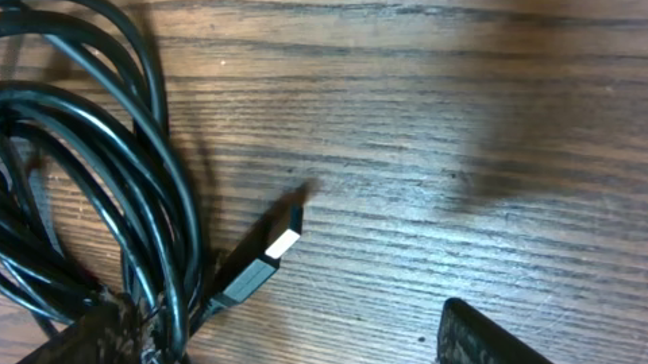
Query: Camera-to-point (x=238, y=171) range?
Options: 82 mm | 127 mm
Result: 127 mm
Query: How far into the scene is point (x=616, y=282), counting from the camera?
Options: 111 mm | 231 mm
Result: 111 mm
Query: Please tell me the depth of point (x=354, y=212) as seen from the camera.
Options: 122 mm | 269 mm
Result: 122 mm
